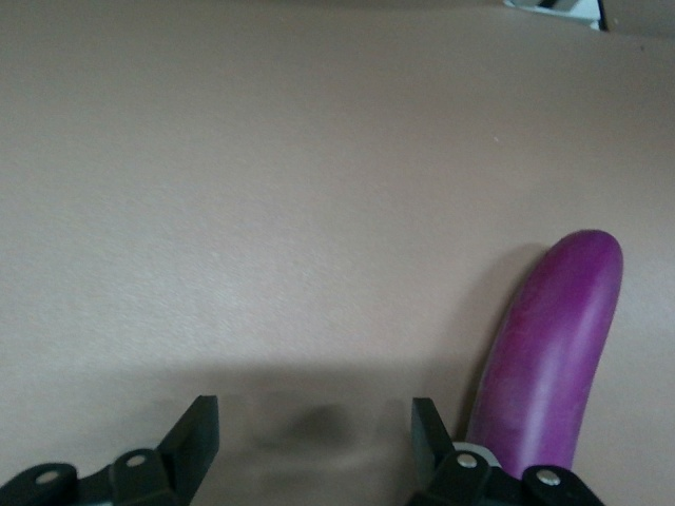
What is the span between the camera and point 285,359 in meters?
0.173

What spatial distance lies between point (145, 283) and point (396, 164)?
12.8 cm

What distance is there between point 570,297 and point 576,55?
6.39 inches

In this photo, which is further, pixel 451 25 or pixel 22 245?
pixel 451 25

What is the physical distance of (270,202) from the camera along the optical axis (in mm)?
187

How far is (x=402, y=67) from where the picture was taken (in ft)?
0.711

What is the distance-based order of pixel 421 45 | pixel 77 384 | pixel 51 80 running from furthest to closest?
pixel 421 45
pixel 51 80
pixel 77 384

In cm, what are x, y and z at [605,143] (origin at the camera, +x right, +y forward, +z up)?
(15.2, 23.3, 6.5)

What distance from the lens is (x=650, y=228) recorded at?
0.226 meters

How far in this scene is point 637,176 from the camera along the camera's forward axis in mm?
232

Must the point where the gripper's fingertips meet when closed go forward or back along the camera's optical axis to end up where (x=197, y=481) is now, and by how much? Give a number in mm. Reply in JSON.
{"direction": "back", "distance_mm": 31}

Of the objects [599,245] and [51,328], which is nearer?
[51,328]

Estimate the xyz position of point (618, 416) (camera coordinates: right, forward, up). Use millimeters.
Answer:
(135, 197, -78)

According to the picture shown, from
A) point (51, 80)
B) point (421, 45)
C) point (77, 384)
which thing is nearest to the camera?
point (77, 384)

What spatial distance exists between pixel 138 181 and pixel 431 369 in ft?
0.507

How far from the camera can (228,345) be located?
17.0 cm

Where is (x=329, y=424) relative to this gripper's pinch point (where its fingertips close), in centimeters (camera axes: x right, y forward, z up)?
(0.6, 0.7, -0.8)

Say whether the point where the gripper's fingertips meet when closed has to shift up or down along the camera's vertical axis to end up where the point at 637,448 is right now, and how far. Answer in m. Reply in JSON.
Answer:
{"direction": "down", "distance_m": 0.030}

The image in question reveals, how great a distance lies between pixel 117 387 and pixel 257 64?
15.9cm

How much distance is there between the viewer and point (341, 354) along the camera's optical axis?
17.9 cm

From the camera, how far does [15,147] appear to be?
171mm

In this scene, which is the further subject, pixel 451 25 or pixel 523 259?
pixel 451 25

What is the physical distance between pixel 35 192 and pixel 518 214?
0.223 m

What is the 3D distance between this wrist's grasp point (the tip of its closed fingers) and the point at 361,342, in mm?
36

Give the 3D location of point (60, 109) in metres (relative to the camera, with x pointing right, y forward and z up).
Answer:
(-0.123, 0.178, 0.065)

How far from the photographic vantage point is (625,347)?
20.7cm

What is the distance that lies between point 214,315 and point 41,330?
0.065 metres
